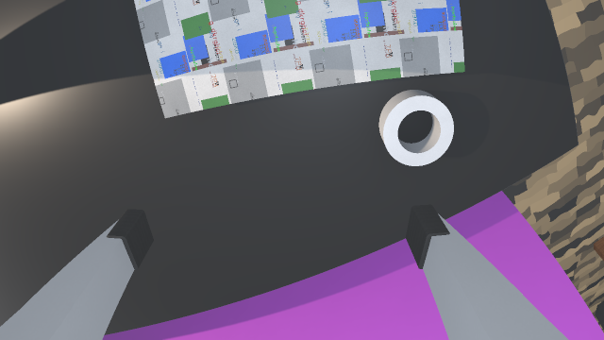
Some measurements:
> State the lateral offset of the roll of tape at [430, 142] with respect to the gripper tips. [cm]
right 10.6 cm
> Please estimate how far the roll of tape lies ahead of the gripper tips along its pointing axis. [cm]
approximately 11.6 cm
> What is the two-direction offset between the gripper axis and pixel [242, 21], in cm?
left 2.6 cm and up 6.9 cm
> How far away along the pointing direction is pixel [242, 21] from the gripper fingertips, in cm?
approximately 11.1 cm
